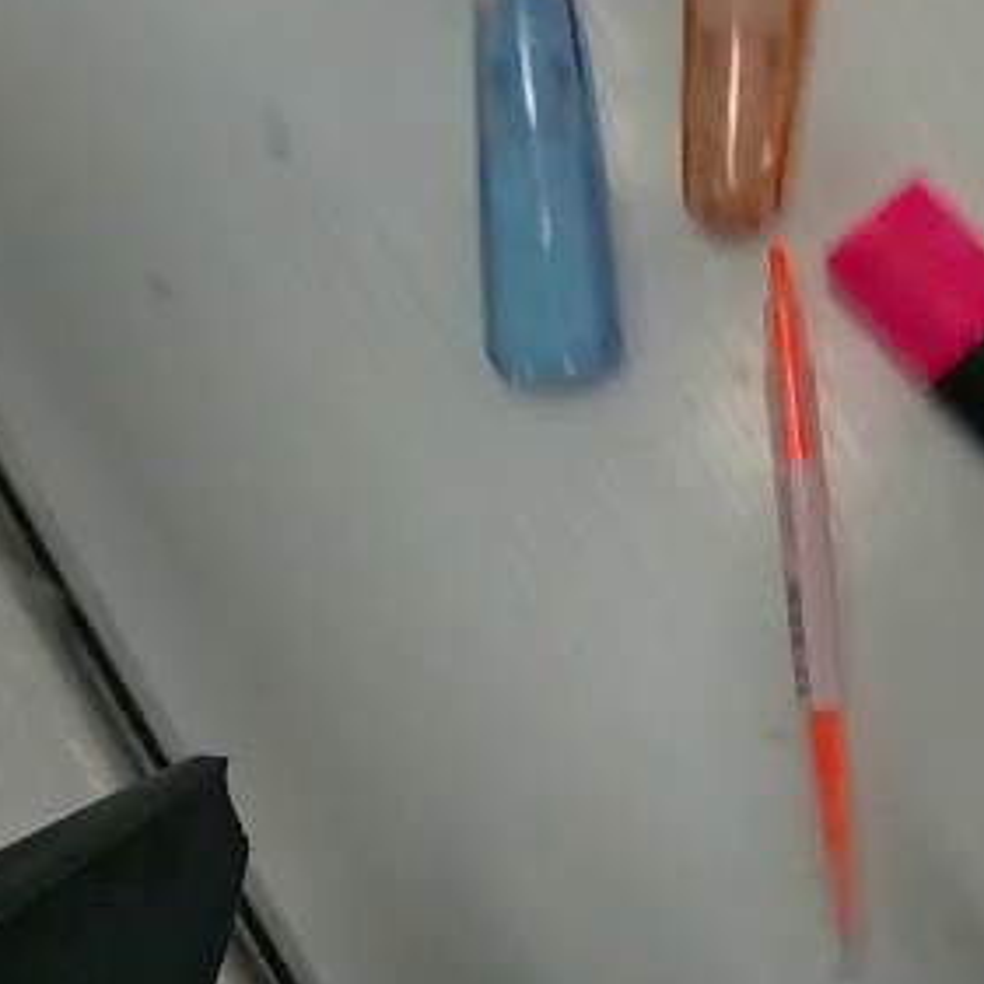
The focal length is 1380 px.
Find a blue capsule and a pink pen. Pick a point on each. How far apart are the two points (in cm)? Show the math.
Blue capsule: pixel (548, 176), depth ≈ 27.2 cm
Pink pen: pixel (807, 593), depth ≈ 27.2 cm
Offset in the image plane ≈ 9.7 cm
Depth offset = 27.2 - 27.2 = 0.0 cm
Straight-line distance = √(offset in the image plane² + depth offset²) = √(9.7² + 0.0²) = 9.7 cm
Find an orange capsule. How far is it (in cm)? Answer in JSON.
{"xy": [754, 5], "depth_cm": 26.9}
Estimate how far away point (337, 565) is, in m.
0.286
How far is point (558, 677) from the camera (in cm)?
28.1
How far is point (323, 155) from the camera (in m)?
0.288
